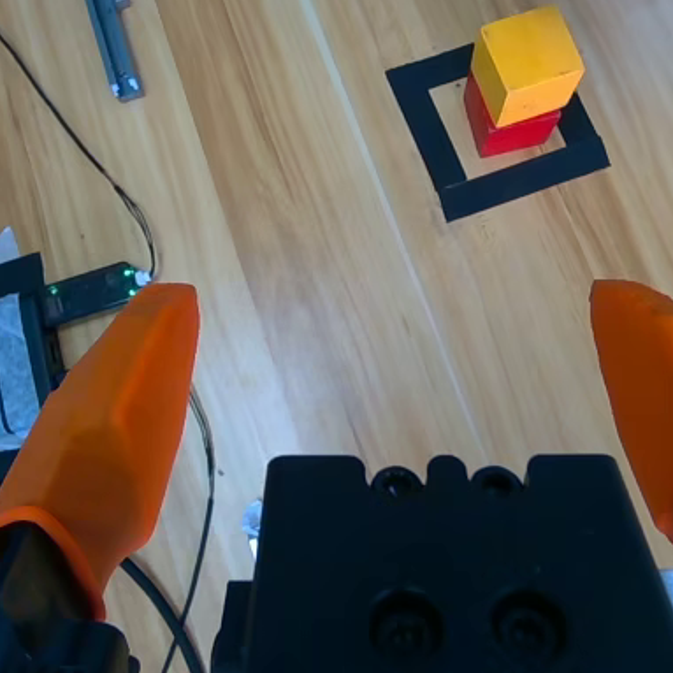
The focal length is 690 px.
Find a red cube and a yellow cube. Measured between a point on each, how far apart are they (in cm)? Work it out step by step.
Red cube: pixel (528, 134), depth ≈ 38.4 cm
Yellow cube: pixel (528, 67), depth ≈ 33.0 cm
Gap across the image ≈ 2.5 cm
Depth gap = 38.4 − 33.0 = 5.4 cm
Straight-line distance = √(gap across the image² + depth gap²) = √(2.5² + 5.4²) = 6.0 cm
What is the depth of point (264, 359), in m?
0.383
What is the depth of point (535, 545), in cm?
7.2
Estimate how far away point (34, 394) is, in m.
0.361
